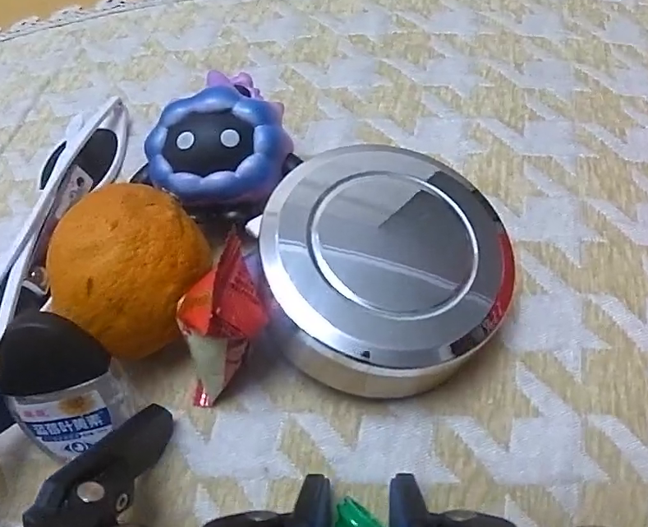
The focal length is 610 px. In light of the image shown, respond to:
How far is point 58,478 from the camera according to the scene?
0.133 m

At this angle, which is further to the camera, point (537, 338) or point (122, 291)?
point (537, 338)

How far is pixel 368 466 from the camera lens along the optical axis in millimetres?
166

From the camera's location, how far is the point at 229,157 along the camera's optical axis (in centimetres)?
19.5

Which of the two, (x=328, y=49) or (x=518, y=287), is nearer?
(x=518, y=287)

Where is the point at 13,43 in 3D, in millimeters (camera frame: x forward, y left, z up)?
(349, 204, 151)

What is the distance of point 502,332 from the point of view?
0.186 metres

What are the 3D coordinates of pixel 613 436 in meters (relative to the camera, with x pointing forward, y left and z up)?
(0.161, -0.086, -0.049)

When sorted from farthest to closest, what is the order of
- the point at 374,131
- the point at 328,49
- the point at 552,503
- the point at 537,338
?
1. the point at 328,49
2. the point at 374,131
3. the point at 537,338
4. the point at 552,503

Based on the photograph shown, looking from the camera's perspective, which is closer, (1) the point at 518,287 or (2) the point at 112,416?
(2) the point at 112,416

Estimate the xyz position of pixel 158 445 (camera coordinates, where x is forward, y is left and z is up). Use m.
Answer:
(0.172, 0.050, -0.053)

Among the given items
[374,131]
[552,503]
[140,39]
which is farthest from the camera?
[140,39]

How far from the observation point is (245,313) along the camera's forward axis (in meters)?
0.160

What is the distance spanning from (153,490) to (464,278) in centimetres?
11.1

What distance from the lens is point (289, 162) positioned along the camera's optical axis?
0.686ft

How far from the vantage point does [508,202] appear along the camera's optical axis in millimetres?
215

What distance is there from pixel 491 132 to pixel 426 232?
8.7cm

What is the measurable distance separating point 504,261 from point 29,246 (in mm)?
166

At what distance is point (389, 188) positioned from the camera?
0.179 meters

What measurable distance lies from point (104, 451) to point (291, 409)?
5.8 centimetres

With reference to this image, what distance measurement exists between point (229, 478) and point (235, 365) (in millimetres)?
33

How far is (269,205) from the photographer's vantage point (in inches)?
6.76

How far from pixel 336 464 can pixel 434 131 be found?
139 millimetres
